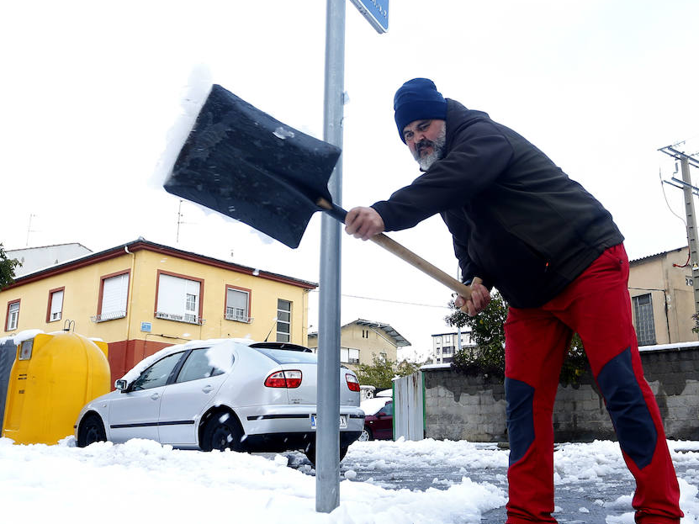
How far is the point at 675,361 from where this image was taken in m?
11.6

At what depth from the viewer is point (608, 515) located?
3188mm

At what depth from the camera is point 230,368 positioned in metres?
6.35

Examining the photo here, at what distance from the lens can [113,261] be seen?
23.0 meters

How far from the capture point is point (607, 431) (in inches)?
466

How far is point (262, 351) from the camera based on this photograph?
6.48 meters

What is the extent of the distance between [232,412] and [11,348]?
4.38 meters

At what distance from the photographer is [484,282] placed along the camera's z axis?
9.60 feet

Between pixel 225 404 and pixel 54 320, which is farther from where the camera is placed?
pixel 54 320

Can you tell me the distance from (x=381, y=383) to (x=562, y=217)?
35.7 meters

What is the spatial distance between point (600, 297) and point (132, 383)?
19.5ft

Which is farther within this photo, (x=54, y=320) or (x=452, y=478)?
(x=54, y=320)

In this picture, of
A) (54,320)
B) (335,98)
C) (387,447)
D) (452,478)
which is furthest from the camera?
(54,320)

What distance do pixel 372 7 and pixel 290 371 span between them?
375 cm

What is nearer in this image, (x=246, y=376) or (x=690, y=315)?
(x=246, y=376)

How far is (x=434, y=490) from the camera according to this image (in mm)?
3246

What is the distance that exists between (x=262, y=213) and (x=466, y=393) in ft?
39.7

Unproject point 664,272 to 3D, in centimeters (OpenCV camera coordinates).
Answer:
(1170, 43, 2681)

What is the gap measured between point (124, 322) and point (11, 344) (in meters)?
13.4

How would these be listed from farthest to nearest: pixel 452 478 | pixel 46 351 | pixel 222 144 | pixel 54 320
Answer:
pixel 54 320 > pixel 46 351 > pixel 452 478 > pixel 222 144

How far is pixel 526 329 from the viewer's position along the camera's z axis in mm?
2671

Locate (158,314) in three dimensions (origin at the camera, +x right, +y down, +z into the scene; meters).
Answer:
(-6.51, 1.81, 22.21)

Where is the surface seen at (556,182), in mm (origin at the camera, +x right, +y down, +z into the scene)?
(744, -287, 2556)
